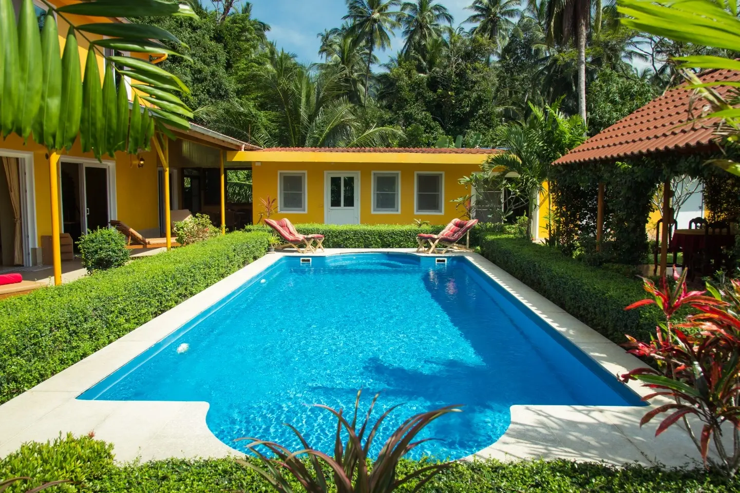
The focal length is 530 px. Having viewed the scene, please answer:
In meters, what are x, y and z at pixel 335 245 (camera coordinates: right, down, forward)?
(-1.12, -0.03, 17.14)

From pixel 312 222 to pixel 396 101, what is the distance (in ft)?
55.5

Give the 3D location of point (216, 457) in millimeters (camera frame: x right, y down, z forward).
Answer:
(-1052, 1446, 3604)

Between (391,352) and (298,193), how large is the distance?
12.8 m

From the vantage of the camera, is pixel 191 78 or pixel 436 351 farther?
pixel 191 78

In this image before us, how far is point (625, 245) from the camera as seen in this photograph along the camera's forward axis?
9.07 meters

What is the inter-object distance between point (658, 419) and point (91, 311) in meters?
5.79

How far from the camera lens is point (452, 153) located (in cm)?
1781

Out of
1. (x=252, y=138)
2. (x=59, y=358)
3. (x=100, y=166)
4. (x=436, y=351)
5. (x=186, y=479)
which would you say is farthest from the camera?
(x=252, y=138)

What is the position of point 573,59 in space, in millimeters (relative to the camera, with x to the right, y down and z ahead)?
(11969, -11032, 30969)

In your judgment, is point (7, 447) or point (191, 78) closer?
point (7, 447)

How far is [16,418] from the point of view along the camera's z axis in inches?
166

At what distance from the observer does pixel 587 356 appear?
5.92 meters

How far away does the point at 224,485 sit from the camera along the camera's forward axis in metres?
2.89

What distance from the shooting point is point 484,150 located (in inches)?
718

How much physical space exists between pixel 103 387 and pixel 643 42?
3793cm

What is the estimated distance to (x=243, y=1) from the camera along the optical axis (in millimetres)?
34781

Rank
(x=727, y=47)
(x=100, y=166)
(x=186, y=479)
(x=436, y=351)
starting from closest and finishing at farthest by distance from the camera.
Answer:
(x=727, y=47) → (x=186, y=479) → (x=436, y=351) → (x=100, y=166)

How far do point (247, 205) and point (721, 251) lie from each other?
701 inches

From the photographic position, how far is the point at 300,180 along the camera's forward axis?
18.9 meters

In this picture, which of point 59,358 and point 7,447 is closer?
point 7,447

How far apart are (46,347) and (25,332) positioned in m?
0.39

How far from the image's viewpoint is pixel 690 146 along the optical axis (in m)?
6.02
